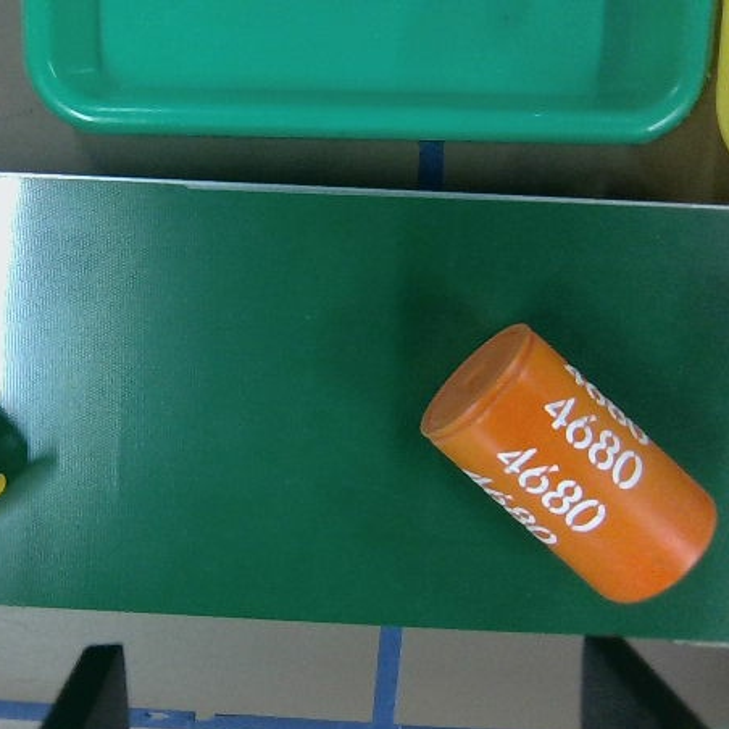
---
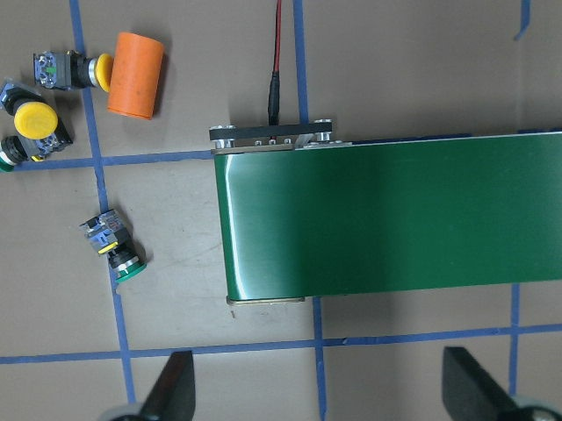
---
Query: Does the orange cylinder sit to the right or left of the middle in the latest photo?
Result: left
